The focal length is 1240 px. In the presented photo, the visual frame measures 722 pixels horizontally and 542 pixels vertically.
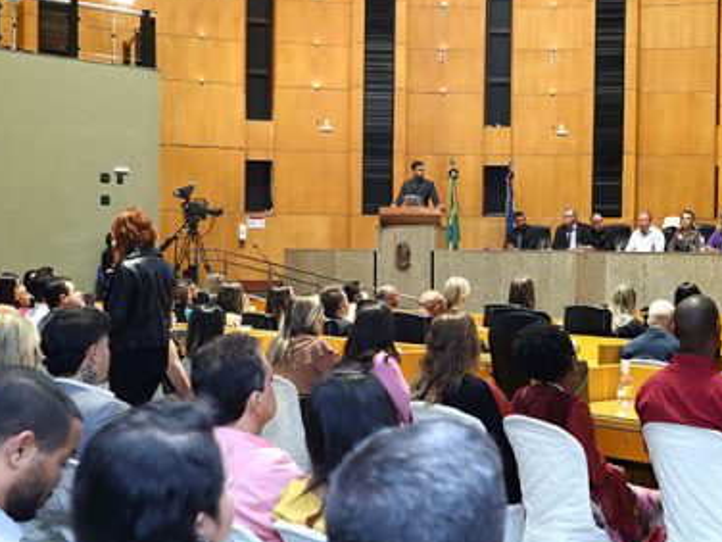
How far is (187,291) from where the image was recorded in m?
10.3

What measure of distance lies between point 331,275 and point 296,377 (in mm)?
10149

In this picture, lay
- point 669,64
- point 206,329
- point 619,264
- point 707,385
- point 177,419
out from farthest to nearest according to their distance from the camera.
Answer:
1. point 669,64
2. point 619,264
3. point 206,329
4. point 707,385
5. point 177,419

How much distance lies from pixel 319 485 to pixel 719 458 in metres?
1.71

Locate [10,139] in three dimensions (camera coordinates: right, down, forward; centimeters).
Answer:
(-367, -138, 1409)

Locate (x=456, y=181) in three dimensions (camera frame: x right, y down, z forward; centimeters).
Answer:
(131, -123, 1712)

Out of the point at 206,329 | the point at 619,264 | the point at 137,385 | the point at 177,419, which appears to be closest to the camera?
the point at 177,419

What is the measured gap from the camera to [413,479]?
142 cm

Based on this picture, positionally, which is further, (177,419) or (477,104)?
(477,104)

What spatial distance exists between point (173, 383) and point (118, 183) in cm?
879

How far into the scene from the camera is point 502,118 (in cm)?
1813

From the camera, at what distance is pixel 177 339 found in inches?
340

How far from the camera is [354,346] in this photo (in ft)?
18.1

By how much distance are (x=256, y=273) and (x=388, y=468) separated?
16.1 m

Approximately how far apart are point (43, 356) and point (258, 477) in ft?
5.80

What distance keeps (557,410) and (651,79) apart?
43.6 ft

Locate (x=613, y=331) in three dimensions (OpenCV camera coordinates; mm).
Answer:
(1837, 438, 8912)

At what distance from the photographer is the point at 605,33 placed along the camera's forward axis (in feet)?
56.8

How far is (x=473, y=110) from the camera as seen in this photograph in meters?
18.1

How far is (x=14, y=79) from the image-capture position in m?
14.1

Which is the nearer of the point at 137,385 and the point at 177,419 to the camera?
the point at 177,419

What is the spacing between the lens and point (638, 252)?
42.2 ft
